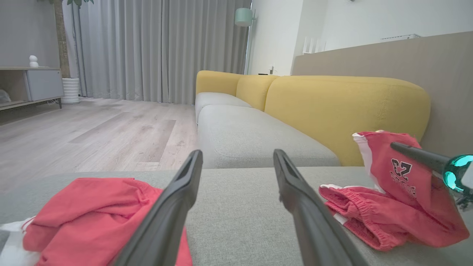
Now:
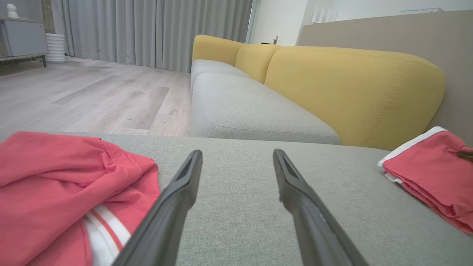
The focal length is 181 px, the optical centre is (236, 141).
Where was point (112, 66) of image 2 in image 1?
[122, 103]
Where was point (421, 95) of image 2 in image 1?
[408, 114]
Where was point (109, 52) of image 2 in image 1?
[119, 91]
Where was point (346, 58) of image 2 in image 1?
[335, 86]
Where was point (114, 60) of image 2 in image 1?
[124, 97]
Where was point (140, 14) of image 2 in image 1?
[147, 56]
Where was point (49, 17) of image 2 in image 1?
[65, 63]
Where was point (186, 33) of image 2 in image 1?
[189, 69]
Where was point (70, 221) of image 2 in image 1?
[122, 243]
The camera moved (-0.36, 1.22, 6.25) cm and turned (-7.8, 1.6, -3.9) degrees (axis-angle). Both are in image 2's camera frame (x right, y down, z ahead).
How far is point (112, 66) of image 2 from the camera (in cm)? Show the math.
Same point in image 1: (122, 103)
Lens distortion: small
Without the rotation = (122, 103) rotated by (7.8, -1.6, 3.9) degrees = (114, 67)
Shift in x = 114 - 112 = 2 px, too small to triangulate
Estimated depth ≈ 268.1 cm
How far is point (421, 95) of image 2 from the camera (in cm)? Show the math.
Same point in image 1: (408, 114)
Lens distortion: too large to triangulate
Estimated depth ≈ 61.4 cm
